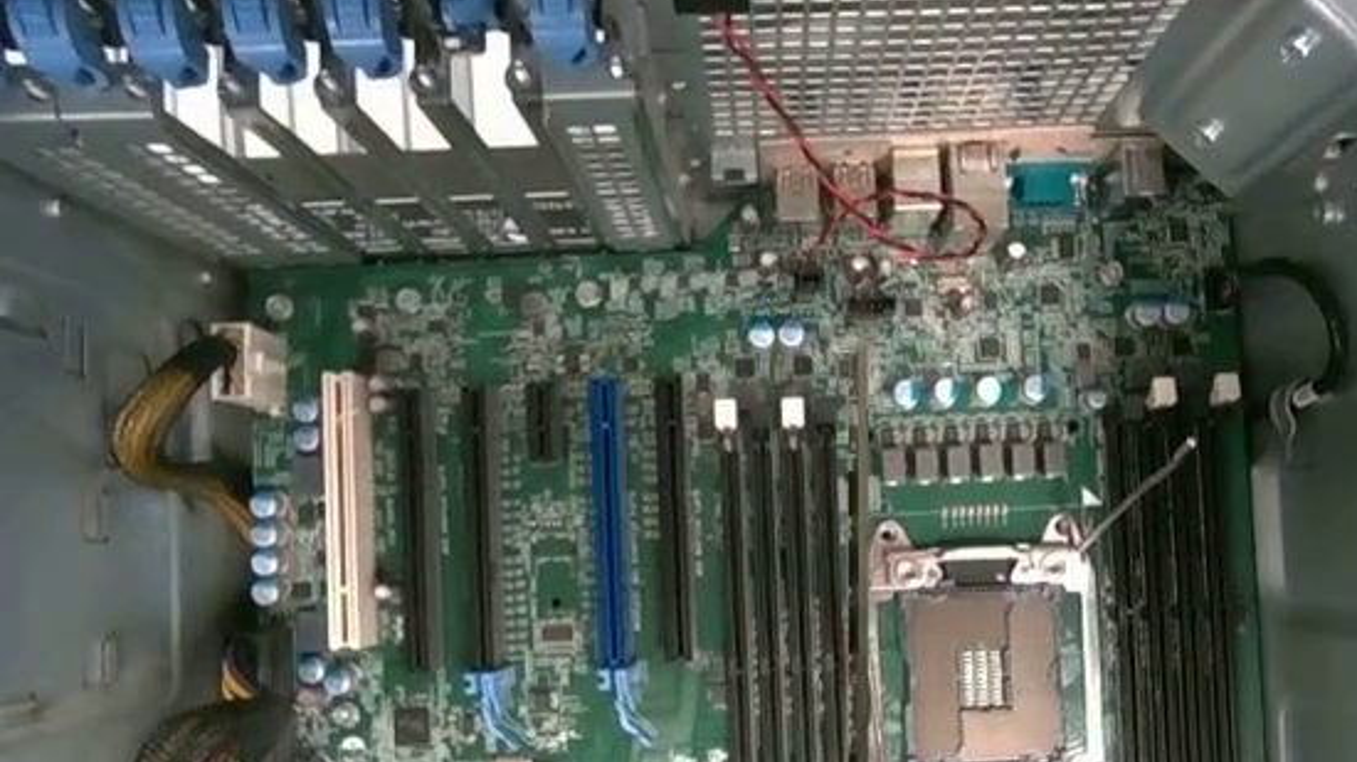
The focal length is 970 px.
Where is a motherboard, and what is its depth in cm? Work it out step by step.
Location: (672, 568)
Edge pixels: (294, 654), (1252, 569)
Apparent span = √((1252 - 294)² + (654 - 569)²) = 962 px
Real span ≈ 31.0 cm
Distance = focal length · real span / apparent span = 970 · 31.0 / 962 = 31.3 cm
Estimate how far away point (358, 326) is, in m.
0.308
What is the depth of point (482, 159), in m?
0.241
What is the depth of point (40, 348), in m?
0.235
